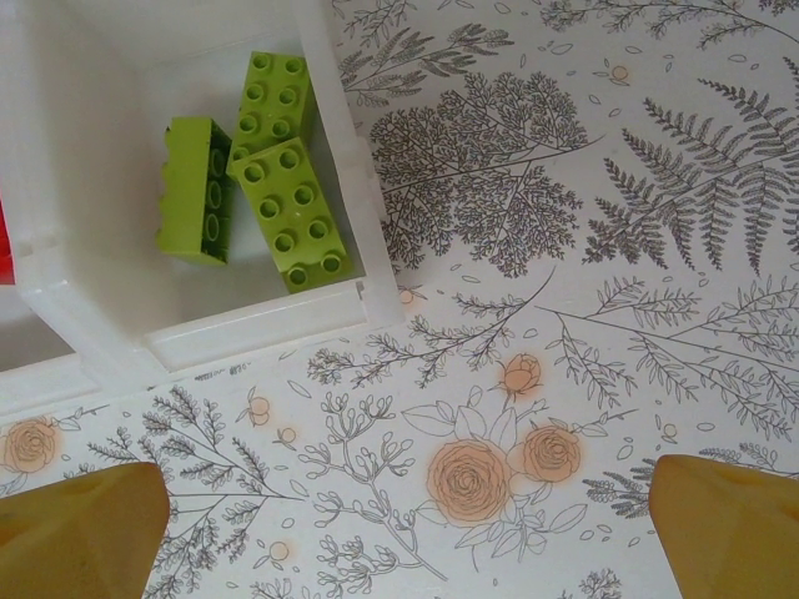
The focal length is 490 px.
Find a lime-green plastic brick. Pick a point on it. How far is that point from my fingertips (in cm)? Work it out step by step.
Where the fingertips would meet: pixel (409, 484), depth ≈ 9.3 cm
Lime-green plastic brick: pixel (195, 205), depth ≈ 21.6 cm
Ahead = object depth - fingertip depth = 21.6 - 9.3 = 12.3 cm
Right of the fingertips ≈ -9.4 cm
Down from the fingertips ≈ -7.7 cm
Total distance = √(ahead² + right² + down²) = √(12.3² + (-9.4)² + (-7.7)²) = 17.3 cm
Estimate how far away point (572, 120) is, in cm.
24.7
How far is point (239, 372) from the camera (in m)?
0.244
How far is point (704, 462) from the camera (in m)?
0.086
